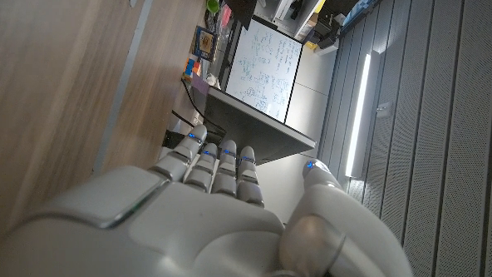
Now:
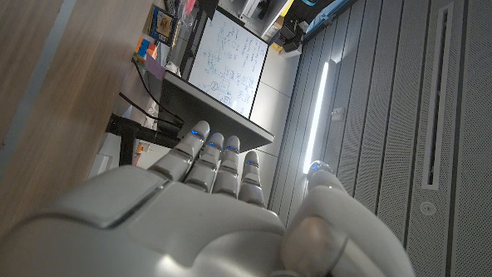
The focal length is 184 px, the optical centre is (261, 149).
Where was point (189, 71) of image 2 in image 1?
[227, 80]
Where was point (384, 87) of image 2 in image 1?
[444, 75]
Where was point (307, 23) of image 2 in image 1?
[344, 15]
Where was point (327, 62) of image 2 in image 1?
[368, 54]
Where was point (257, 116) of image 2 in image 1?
[293, 119]
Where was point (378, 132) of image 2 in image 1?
[438, 128]
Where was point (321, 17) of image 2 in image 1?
[359, 6]
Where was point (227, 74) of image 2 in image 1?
[262, 79]
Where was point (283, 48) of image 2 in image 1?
[318, 45]
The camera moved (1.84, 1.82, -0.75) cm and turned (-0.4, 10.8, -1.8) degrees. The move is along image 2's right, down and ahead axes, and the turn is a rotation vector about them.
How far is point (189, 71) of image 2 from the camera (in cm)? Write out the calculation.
Match in image 1: (227, 80)
Lens distortion: small, but non-square pixels can throw off triangulation
Estimated depth ≈ 184.9 cm
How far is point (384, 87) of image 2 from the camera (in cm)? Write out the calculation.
Match in image 1: (444, 75)
Lens distortion: small, but non-square pixels can throw off triangulation
Estimated depth ≈ 149.9 cm
